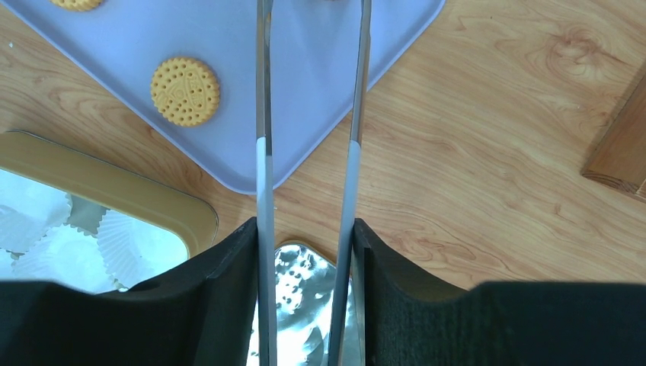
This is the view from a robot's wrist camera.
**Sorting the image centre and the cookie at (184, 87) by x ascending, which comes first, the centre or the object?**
the object

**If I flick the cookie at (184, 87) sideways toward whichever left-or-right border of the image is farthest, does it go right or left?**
right

